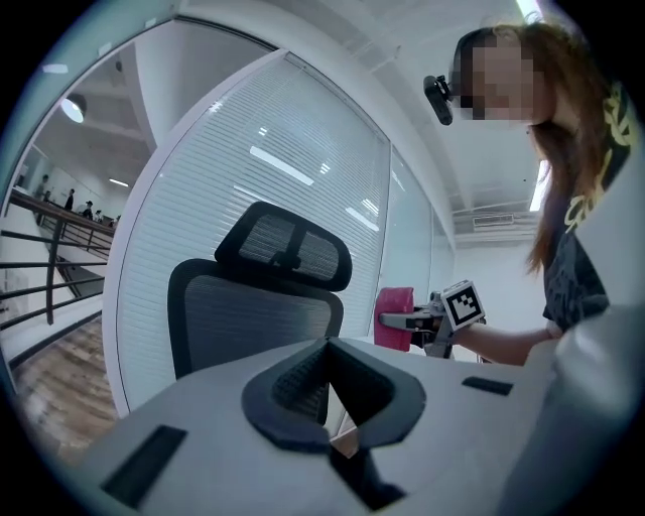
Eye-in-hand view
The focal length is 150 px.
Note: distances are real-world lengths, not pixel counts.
[request] Give me the direct distance from point (x=406, y=255) to point (x=380, y=141).
[reply] 97.3 cm
[request] Camera distance of point (x=197, y=219)?
[reply] 35.9 cm
[request] Depth to point (x=380, y=141), please.
[reply] 103.3 cm
[request] Tell me which of point (x=406, y=255) and point (x=362, y=202) sits nearer to the lens.
[reply] Point (x=362, y=202)
[request] Give me the depth of point (x=204, y=270).
[reply] 30.5 cm
[request] Point (x=345, y=177) closer than 130 cm to the lens?
[reply] Yes
[request] Could you estimate how far point (x=391, y=162) is from the camera?
[reply] 104.1 cm
